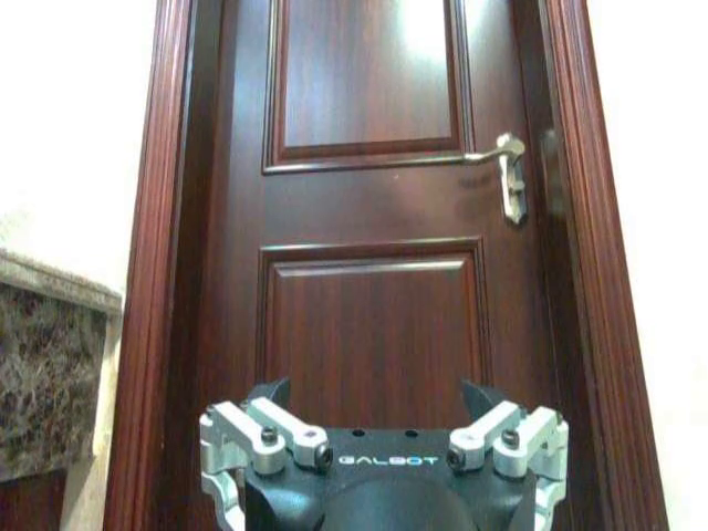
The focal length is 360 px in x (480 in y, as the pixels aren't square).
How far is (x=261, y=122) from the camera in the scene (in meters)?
0.805

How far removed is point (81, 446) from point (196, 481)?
0.612 ft

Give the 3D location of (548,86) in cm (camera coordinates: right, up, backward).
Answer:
(35.8, 26.2, -68.7)

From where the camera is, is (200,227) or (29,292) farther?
(200,227)

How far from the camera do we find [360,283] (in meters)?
0.727

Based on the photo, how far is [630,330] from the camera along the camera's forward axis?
56.3 cm

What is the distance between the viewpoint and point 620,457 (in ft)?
1.754

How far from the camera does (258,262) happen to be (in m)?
0.743

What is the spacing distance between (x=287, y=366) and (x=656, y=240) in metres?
0.678

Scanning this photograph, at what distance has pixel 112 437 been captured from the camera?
58.4 cm

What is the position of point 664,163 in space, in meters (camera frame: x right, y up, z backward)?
(0.536, 0.141, -0.636)

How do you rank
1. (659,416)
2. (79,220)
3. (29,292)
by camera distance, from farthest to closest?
(79,220), (659,416), (29,292)

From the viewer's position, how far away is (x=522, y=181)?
0.732 metres

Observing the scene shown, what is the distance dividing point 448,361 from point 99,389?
612 mm

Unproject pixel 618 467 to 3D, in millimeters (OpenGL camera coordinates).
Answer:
(383, -220, -532)

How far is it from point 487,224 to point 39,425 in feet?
2.538

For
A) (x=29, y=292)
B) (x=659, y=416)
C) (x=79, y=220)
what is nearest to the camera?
(x=29, y=292)

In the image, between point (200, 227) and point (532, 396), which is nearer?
point (532, 396)

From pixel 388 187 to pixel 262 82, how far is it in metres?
0.351

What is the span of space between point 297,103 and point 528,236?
0.540m

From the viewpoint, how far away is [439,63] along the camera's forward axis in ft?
2.665

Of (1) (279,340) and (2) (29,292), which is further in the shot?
(1) (279,340)

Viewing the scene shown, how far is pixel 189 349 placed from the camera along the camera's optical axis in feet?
2.228
